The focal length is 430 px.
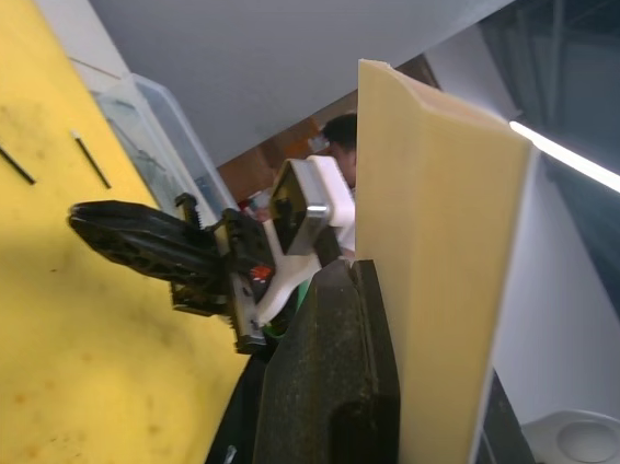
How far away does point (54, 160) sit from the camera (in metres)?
0.326

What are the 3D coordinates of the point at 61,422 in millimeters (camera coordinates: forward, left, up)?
(217, 124, -95)

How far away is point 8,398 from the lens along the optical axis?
19.9 centimetres

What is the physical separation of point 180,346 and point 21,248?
149 mm

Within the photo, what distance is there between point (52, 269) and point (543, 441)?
0.349 metres

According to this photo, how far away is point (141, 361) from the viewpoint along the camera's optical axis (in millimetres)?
302

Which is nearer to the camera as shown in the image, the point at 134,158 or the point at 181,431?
the point at 181,431

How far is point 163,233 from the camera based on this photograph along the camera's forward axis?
0.721 feet

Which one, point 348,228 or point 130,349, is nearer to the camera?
point 348,228

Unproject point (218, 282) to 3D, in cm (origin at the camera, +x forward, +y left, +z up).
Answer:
(24.2, 5.1, -2.8)

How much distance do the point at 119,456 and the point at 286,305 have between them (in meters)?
0.125

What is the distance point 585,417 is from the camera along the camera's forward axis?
305 millimetres

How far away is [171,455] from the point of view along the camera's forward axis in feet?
0.923

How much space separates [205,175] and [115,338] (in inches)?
14.81

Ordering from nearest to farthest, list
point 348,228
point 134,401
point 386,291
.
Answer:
point 386,291 → point 348,228 → point 134,401

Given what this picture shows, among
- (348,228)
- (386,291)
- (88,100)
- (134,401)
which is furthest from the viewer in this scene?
(88,100)

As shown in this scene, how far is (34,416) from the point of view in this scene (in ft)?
0.674

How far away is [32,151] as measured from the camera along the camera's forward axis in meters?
0.308

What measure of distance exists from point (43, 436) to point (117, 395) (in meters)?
0.059

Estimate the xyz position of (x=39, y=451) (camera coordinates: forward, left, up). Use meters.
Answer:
(0.199, 0.124, -0.101)

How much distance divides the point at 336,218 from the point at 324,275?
142 mm

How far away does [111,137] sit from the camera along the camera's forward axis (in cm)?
43.9
